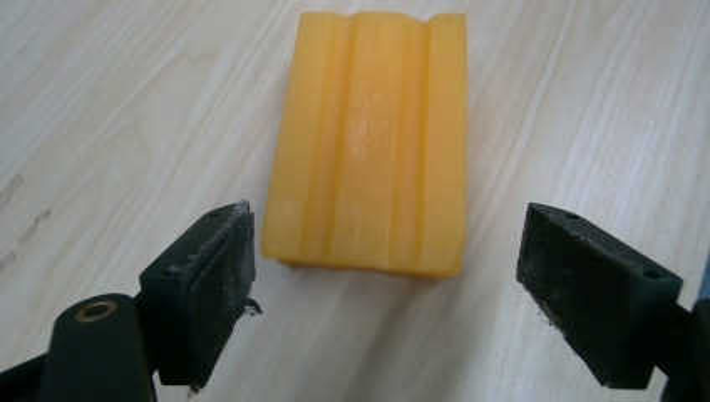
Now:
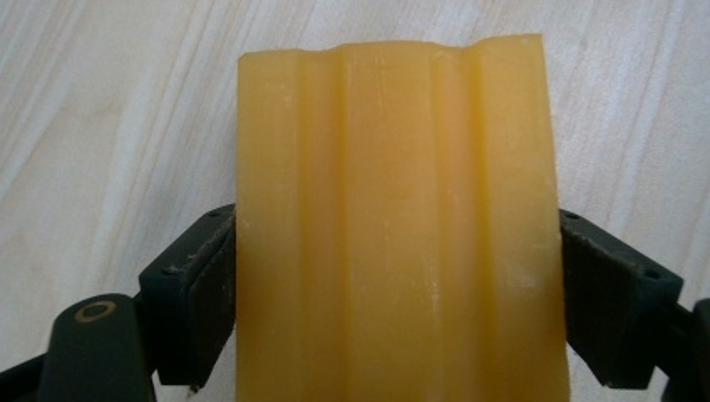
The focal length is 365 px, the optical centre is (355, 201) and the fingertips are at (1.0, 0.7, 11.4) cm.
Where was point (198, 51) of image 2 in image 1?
[275, 22]
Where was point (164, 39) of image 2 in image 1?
[258, 9]
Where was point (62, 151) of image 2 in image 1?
[173, 78]
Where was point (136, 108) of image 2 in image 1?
[227, 56]
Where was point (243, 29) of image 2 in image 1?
[311, 3]
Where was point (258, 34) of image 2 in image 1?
[320, 4]
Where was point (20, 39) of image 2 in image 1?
[166, 12]
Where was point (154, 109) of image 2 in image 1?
[238, 57]
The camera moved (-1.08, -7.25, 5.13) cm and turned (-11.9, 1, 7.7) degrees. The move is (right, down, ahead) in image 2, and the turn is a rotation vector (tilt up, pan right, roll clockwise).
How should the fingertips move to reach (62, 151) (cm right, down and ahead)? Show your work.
Match in image 1: (173, 78)
Lens distortion: small
With the camera's turn undone = (173, 78) rotated by (11.9, -1, -7.7) degrees = (126, 14)
Disparity in y = 14 - 151 = -137 px
Pixels from centre = 14 - 201 = -187 px
Depth = (focal length * move down - pixels from centre * move ahead) / disparity = (365 * (-7.25) - (-187) * 5.13) / (-137) = (-2646.25 - (-959.31)) / (-137) = -1686.94 / (-137) = 12.3 cm
Right of the camera = (x - centre x) * depth / focal length = (62 - 355) * 12.3 / 365 = -9.9 cm
Down from the camera = (y - centre y) * depth / focal length = (151 - 201) * 12.3 / 365 = -1.7 cm
From the fingertips = (right, down, depth) - fingertips = (-9.9, -1.7, 12.3) - (1.0, 0.7, 11.4) = (-10.9, -2.4, 0.9) cm
Would closing now pinch that exact spot? no
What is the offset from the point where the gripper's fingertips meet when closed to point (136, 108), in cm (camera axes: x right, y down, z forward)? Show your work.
Match in image 1: (227, 56)
Lens distortion: small
With the camera's turn undone = (227, 56) rotated by (11.9, -1, -7.7) degrees = (179, -20)
Disparity in y = -20 - 108 = -128 px
Pixels from centre = -20 - 201 = -221 px
Depth = (focal length * move down - pixels from centre * move ahead) / disparity = (365 * (-7.25) - (-221) * 5.13) / (-128) = (-2646.25 - (-1133.73)) / (-128) = -1512.52 / (-128) = 11.8 cm
Right of the camera = (x - centre x) * depth / focal length = (136 - 355) * 11.8 / 365 = -7.1 cm
Down from the camera = (y - centre y) * depth / focal length = (108 - 201) * 11.8 / 365 = -3.0 cm
From the fingertips = (right, down, depth) - fingertips = (-7.1, -3.0, 11.8) - (1.0, 0.7, 11.4) = (-8.1, -3.7, 0.4) cm
Would closing now pinch that exact spot? no
